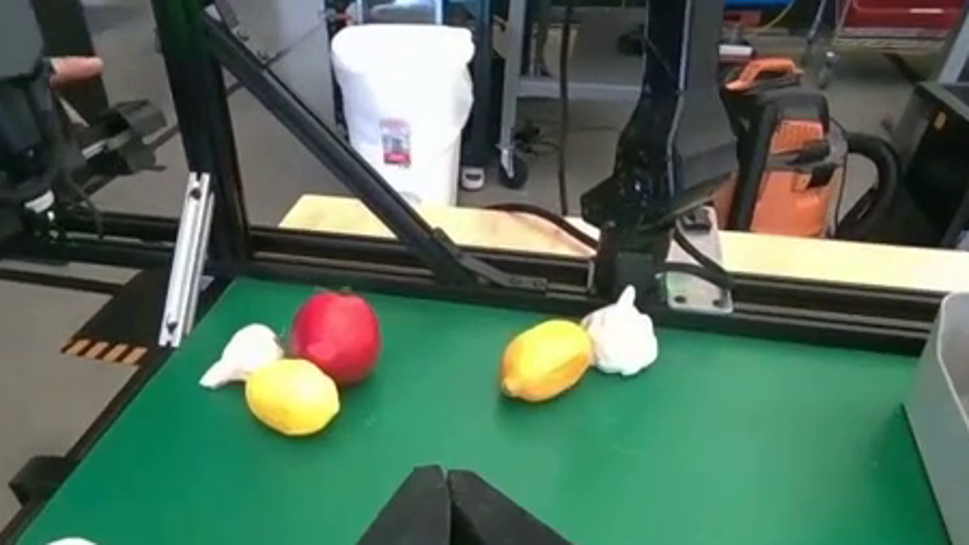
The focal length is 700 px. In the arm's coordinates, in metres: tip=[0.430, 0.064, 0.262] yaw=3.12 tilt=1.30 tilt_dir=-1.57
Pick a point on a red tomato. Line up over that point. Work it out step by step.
Red tomato: at (339, 341)
Where the gripper would land: below the image
Gap right in the image ≈ -0.054 m
Gap up in the image ≈ 0.341 m
Image right, in the arm's axes = (cos(yaw), sin(yaw)) = (cos(3.12), sin(3.12)) = (-1.000, 0.022)
Image up, in the arm's axes = (-sin(yaw), cos(yaw)) = (-0.022, -1.000)
Move = gap right * image right + gap up * image up = -0.054 * (-1.000, 0.022) + 0.341 * (-0.022, -1.000) = (0.046, -0.342) m
Target = tip + move = (0.430, 0.064) + (0.046, -0.342) = (0.476, -0.278) m
Length of the move = sqrt(0.046^2 + (-0.342)^2) = 0.345 m
Lined up already (within 0.02 m)? 0.345 >= 0.02, so no
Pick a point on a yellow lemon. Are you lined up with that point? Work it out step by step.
Yellow lemon: at (289, 388)
Where the gripper would land: below the image
Gap right in the image ≈ -0.088 m
Gap up in the image ≈ 0.303 m
Image right, in the arm's axes = (cos(yaw), sin(yaw)) = (cos(3.12), sin(3.12)) = (-1.000, 0.022)
Image up, in the arm's axes = (-sin(yaw), cos(yaw)) = (-0.022, -1.000)
Move = gap right * image right + gap up * image up = -0.088 * (-1.000, 0.022) + 0.303 * (-0.022, -1.000) = (0.081, -0.305) m
Target = tip + move = (0.430, 0.064) + (0.081, -0.305) = (0.511, -0.241) m
Length of the move = sqrt(0.081^2 + (-0.305)^2) = 0.316 m
Lined up (within 0.02 m)? 0.316 >= 0.02, so no
